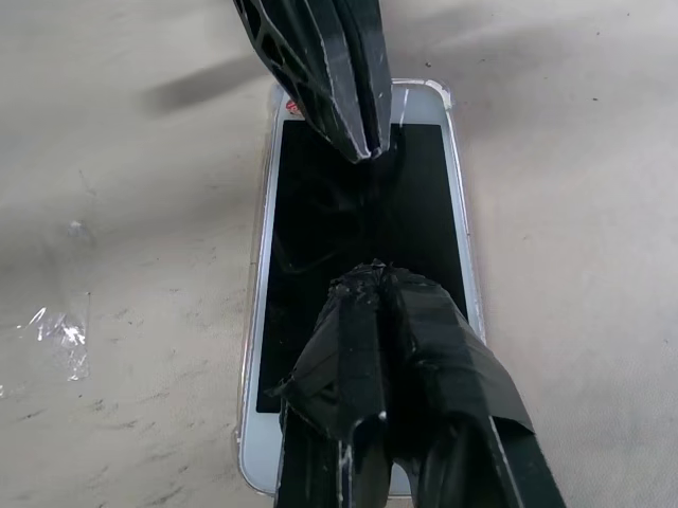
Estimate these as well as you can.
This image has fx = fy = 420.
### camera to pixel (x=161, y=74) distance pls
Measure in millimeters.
144 mm

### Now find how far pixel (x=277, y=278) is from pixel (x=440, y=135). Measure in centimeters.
7.0 cm

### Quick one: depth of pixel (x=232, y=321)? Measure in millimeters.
111 mm

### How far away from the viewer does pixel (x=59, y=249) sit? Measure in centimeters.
11.9 cm

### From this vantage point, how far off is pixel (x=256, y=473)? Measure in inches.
3.8 in

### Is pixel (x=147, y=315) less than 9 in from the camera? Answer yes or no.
yes

